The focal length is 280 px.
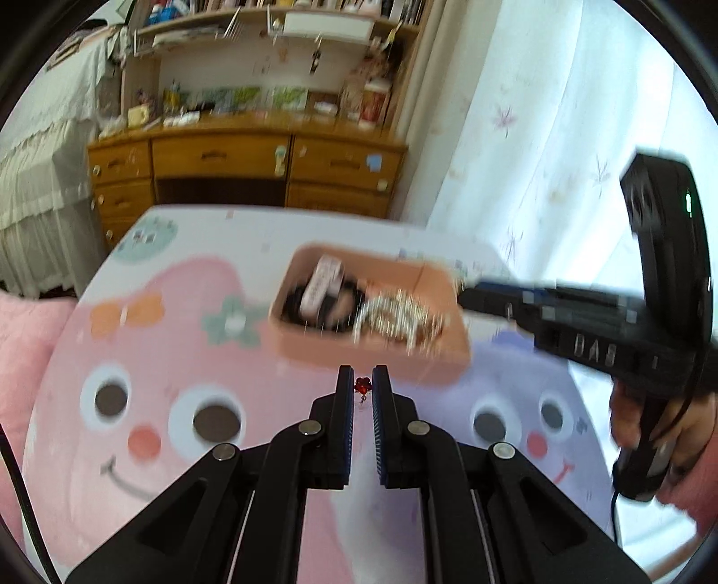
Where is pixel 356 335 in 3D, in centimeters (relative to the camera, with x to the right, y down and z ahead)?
(-0.1, 2.9, 26.3)

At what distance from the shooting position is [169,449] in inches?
6.15

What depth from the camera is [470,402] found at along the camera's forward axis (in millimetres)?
246

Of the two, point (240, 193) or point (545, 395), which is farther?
point (240, 193)

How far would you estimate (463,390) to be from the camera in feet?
0.837

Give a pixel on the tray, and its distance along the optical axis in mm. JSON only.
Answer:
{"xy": [314, 346], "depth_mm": 221}

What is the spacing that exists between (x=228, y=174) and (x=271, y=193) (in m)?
0.209

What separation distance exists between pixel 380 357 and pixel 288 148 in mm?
731

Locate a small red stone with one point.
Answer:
(361, 385)

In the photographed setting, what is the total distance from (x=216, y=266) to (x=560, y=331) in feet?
1.116

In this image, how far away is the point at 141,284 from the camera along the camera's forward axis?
0.847 feet

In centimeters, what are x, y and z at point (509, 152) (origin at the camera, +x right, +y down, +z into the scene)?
(29.7, -29.9, 42.3)

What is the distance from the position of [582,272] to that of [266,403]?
420 mm

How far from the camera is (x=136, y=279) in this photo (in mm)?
261

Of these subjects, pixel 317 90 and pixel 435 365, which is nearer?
pixel 435 365

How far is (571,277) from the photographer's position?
12.44 inches

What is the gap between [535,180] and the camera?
14.45 inches

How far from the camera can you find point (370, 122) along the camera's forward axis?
2.756ft

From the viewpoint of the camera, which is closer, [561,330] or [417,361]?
[561,330]
